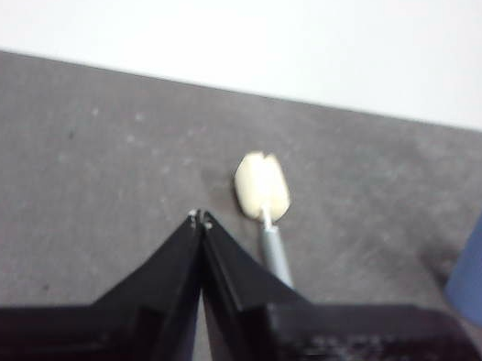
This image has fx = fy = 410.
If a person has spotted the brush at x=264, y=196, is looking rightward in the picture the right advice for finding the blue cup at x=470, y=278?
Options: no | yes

yes

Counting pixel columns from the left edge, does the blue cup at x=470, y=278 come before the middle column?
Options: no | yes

no

